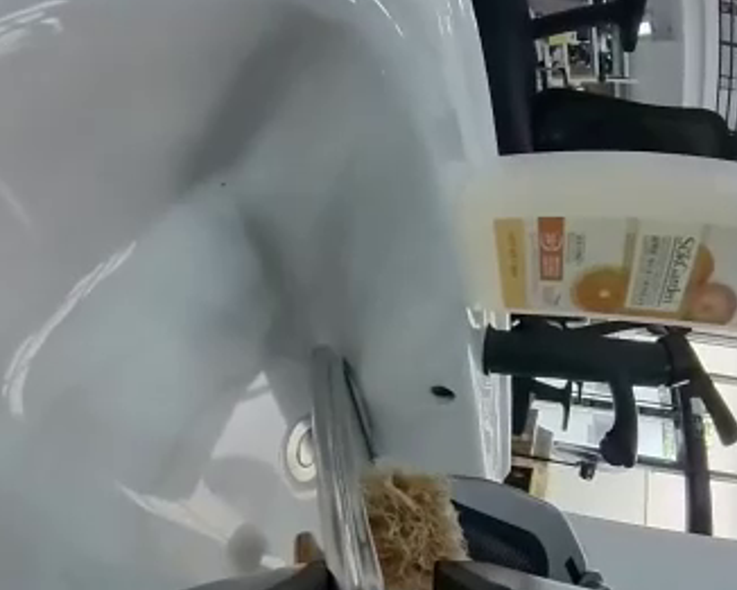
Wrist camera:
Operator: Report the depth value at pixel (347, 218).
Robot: Estimated at 19.4 cm.
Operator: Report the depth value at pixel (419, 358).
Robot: Estimated at 24.1 cm.
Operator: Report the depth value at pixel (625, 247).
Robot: Estimated at 16.2 cm.
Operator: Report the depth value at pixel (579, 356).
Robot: Estimated at 24.3 cm.
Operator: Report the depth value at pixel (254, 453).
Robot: Estimated at 19.0 cm.
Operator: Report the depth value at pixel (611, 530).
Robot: Estimated at 215.8 cm.
